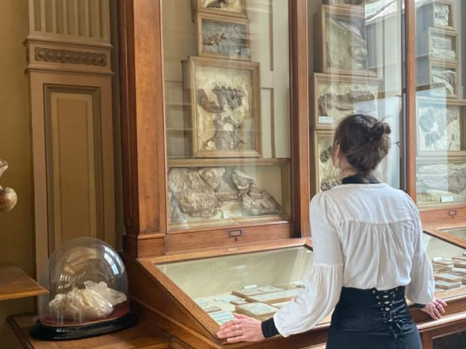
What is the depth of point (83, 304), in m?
2.13
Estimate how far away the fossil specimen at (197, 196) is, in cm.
268.4
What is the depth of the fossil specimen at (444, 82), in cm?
372.9
